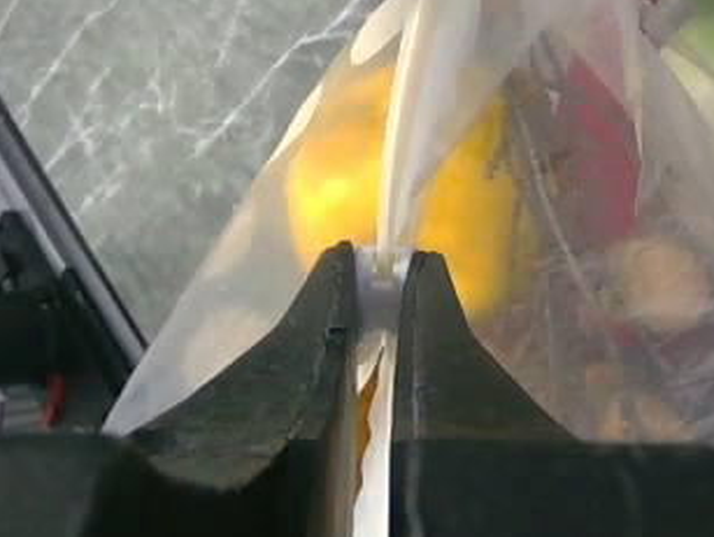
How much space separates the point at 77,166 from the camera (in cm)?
62.6

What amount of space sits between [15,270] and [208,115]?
227 mm

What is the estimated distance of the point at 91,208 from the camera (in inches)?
24.23

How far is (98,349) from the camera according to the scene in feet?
1.998

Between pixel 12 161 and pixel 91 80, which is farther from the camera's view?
pixel 12 161

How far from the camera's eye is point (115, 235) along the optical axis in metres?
0.596

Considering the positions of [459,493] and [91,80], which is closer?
[459,493]

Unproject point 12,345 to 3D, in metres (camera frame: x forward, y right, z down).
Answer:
(0.603, -0.218, 0.047)

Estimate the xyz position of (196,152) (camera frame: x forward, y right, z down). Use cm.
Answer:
(53.3, -9.3, -6.8)

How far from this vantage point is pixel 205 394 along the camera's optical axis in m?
0.091

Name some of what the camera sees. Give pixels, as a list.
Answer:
- white zipper strip (405,110)
- yellow fruit (459,198)

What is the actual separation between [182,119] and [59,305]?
0.171m

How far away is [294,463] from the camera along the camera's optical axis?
0.068 meters

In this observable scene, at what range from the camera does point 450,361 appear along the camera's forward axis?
97 mm

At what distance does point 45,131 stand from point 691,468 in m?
0.673

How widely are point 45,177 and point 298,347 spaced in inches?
23.76

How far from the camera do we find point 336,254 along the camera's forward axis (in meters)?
0.140

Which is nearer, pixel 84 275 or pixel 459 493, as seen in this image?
pixel 459 493
